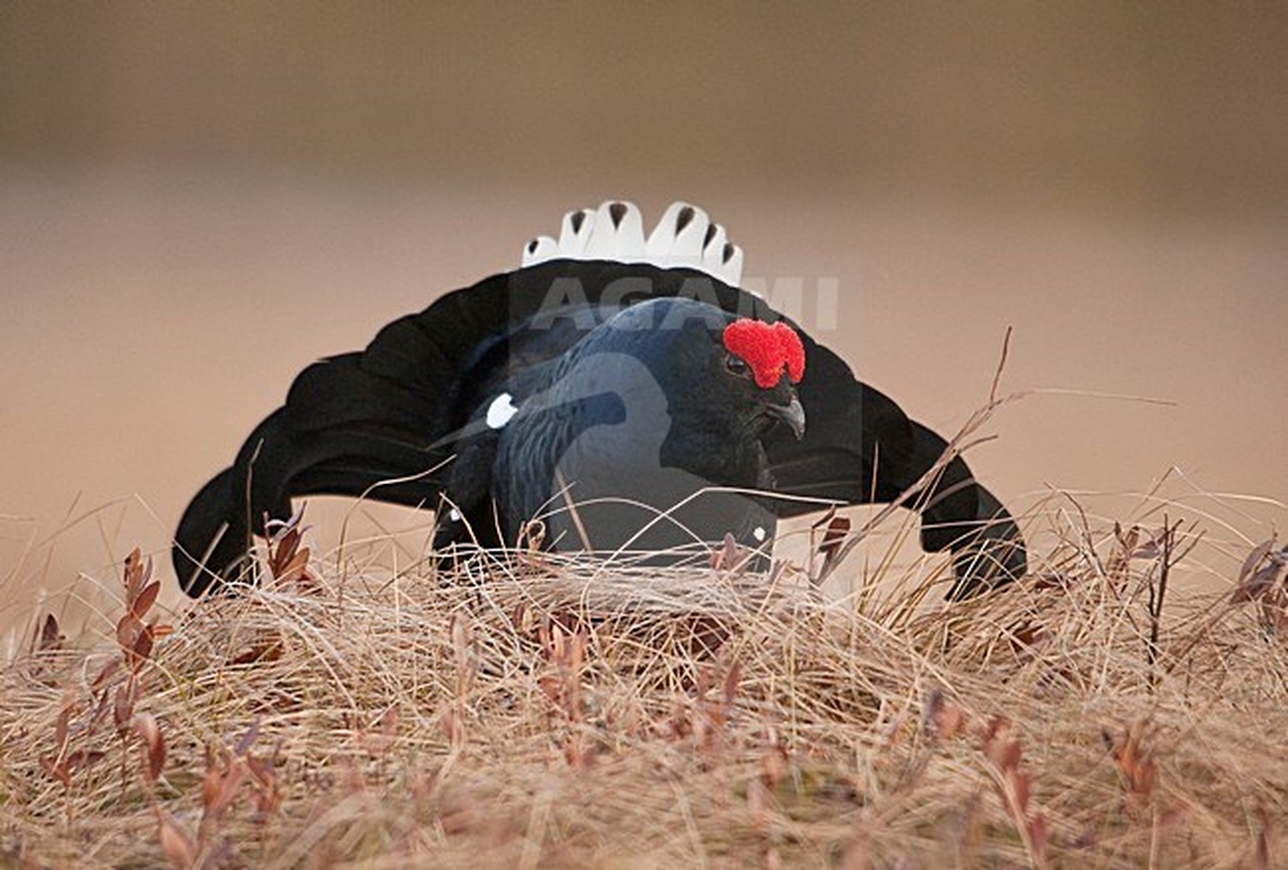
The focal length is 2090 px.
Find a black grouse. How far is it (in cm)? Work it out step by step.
Position in the image: (595, 417)
Opposite edges: (250, 435), (934, 435)
Span in pixels = 934 − 250 = 684 px
Real span ≈ 33.0 cm
Distance = focal length × real span ÷ span in pixels = 2090 × 33.0 ÷ 684 = 100.8 cm
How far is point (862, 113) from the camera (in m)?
1.210
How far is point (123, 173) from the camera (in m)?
1.211
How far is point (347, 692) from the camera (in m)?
0.756
